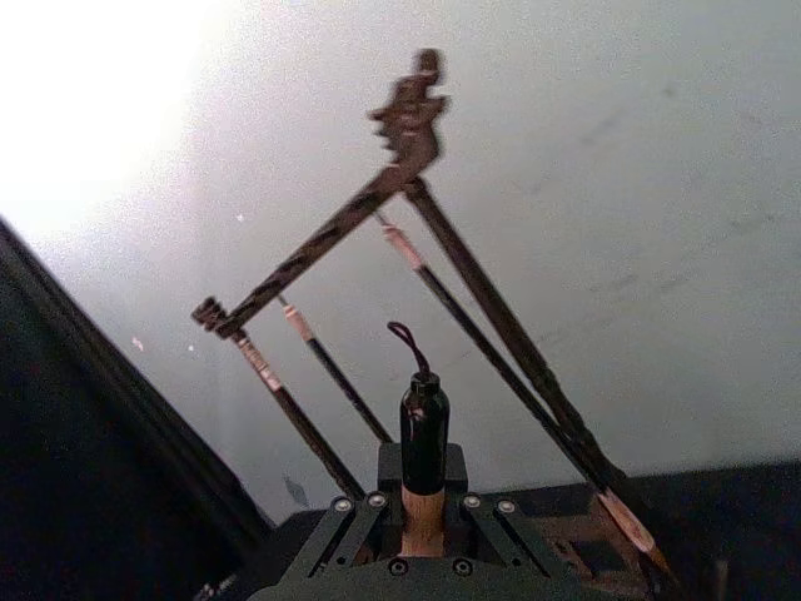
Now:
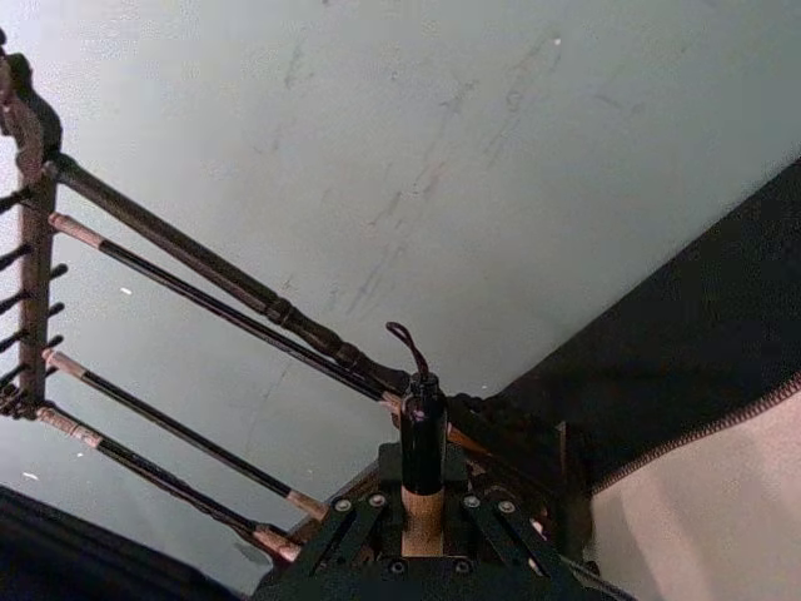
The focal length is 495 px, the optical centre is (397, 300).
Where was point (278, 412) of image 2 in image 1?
[395, 397]
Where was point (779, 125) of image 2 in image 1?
out of view
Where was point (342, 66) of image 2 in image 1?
[648, 151]
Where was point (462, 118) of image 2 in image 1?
[742, 242]
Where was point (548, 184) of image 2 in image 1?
[795, 332]
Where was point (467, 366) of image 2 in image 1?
[605, 441]
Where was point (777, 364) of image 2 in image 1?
out of view
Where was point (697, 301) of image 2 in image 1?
out of view
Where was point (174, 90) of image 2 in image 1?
[467, 106]
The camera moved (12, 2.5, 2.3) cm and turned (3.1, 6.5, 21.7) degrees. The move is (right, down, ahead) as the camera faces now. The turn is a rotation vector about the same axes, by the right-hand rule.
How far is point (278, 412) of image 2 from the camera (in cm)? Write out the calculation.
In image 1: (395, 397)
Lens distortion: small
With the camera's turn undone = (395, 397) rotated by (-3.1, -6.5, -21.7) degrees = (381, 429)
Disparity in x = 381 − 278 = 103 px
Pixels from centre = 381 − 397 = -16 px
Depth = (focal length × move right − pixels from centre × move ahead) ÷ disparity = (495 × 12 − (-16) × 2.3) ÷ 103 = (5940 − (-36.8)) ÷ 103 = 5976.8 ÷ 103 = 58.0 cm
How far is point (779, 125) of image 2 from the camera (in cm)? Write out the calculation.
In image 1: out of view, so can't triangulate
Depth by eye ≈ 28.3 cm
